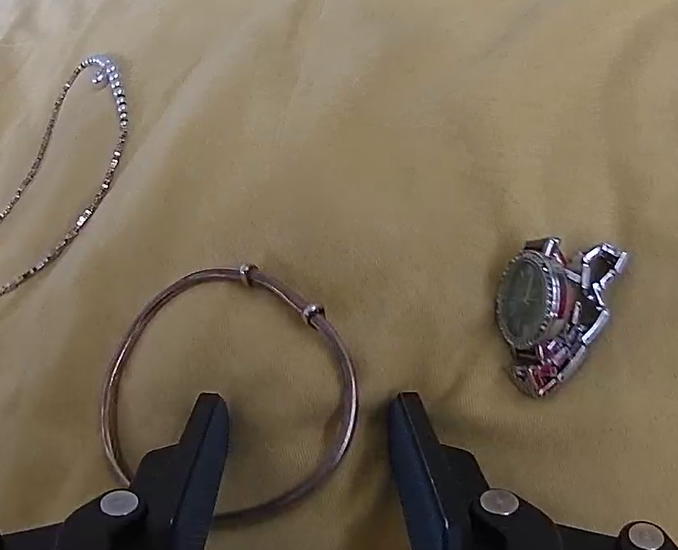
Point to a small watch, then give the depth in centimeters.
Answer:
(550, 308), 10.6 centimeters

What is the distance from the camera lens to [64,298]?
14.3 cm

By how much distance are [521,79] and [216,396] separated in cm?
12.5

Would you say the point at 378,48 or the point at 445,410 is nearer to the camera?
the point at 445,410

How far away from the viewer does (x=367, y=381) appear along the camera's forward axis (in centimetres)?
11.1

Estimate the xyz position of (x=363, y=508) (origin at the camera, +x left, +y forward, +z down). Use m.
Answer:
(-0.006, 0.097, 0.049)

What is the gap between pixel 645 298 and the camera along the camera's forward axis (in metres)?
0.102

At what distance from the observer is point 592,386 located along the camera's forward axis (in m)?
0.097

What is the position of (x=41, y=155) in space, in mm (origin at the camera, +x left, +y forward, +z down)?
(129, 188, -53)

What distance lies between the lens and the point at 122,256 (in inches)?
5.72

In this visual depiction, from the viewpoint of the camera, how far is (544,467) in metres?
0.091

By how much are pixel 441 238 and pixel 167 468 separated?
0.082m

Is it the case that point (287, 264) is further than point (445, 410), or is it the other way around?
point (287, 264)

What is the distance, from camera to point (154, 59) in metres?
0.193

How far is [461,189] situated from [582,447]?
0.070 m

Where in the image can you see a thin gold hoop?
[166, 320]

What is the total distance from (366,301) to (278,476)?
0.045 metres

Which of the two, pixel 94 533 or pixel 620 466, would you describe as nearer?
pixel 94 533

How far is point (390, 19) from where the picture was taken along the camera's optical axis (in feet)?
0.542
